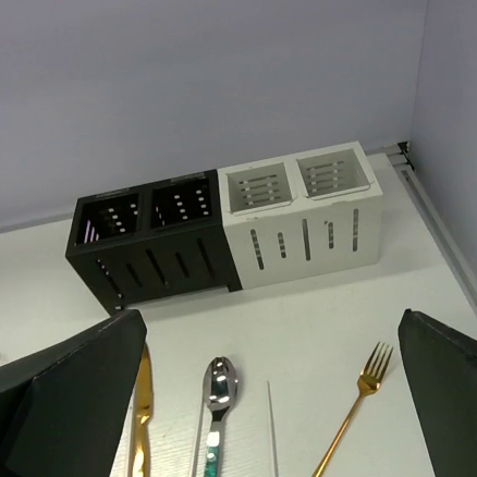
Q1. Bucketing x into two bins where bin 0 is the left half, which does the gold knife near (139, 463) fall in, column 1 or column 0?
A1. column 0

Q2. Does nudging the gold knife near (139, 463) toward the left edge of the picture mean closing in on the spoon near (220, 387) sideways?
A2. no

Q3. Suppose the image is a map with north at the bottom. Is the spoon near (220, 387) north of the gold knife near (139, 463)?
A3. no

